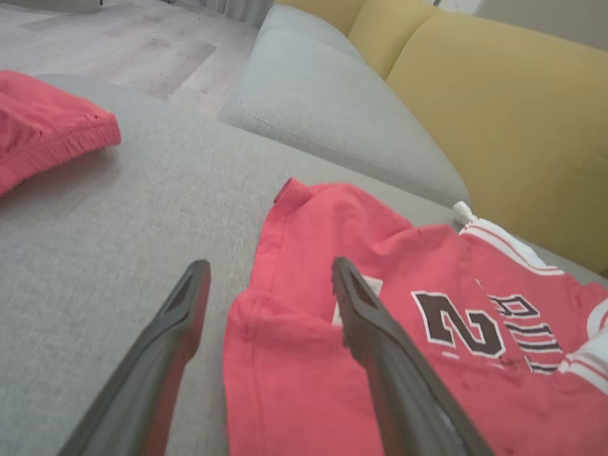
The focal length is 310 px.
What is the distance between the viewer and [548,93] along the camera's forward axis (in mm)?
680

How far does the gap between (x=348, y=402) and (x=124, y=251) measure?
0.16 metres

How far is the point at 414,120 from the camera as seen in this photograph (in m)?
0.94

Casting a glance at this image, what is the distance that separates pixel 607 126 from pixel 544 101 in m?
0.15

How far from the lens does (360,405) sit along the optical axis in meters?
0.16

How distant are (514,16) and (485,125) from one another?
0.91m

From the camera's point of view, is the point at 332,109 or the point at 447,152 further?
the point at 447,152

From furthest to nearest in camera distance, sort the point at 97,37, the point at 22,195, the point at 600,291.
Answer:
the point at 97,37
the point at 600,291
the point at 22,195

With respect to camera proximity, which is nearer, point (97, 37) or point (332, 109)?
point (332, 109)

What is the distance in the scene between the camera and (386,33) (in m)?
1.66

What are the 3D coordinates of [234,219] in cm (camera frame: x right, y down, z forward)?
(-5.6, -0.7, 24.4)

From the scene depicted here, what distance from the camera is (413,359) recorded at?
0.07 meters

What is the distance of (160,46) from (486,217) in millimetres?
1793

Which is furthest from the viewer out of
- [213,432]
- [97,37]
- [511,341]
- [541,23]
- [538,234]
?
[97,37]

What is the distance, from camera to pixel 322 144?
58.0cm

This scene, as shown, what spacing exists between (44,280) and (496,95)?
970 millimetres

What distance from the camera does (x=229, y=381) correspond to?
143 millimetres

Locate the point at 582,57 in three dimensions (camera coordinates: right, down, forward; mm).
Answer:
(564, -344, 668)

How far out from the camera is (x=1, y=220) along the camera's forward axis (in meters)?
0.16

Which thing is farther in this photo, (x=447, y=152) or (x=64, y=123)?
(x=447, y=152)

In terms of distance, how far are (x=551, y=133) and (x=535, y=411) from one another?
0.61m

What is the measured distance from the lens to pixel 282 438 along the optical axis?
133 millimetres

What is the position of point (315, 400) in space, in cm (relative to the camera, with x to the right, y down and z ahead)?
(0.6, 8.6, 15.2)
